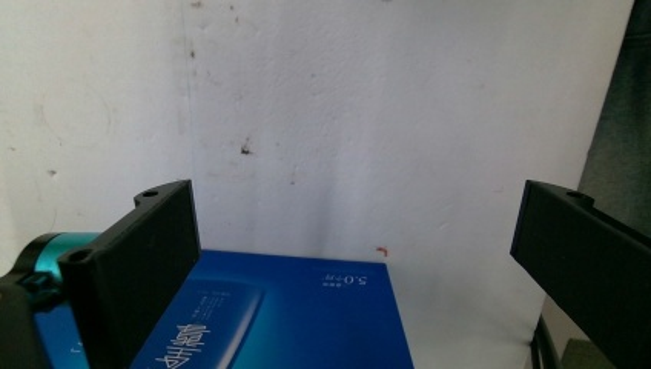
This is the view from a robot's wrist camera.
Question: Tell me the distance from the viewpoint to point (x=505, y=239). Answer in centimeters.
Answer: roughly 27.1 cm

Question: camera-to-point (x=306, y=169) minus camera-to-point (x=134, y=239) (centimeters)?
Answer: roughly 18.6 cm

Question: How far is point (x=320, y=328) away from point (x=286, y=48) (centimeters)?
Answer: roughly 18.4 cm

Question: How far is point (x=320, y=328) from me, looking through this camera (centimeters)?
Answer: roughly 19.8 cm

Question: Is point (x=381, y=66) nearer the camera than point (x=284, y=328), or is it the reverse?
Answer: point (x=284, y=328)

Question: Is the camera more than 11 cm away from point (x=286, y=48)? (Y/N)
Answer: Y

Question: What distance is there between point (x=284, y=328) and point (x=306, y=169) (centimeters)?
Answer: roughly 11.4 cm

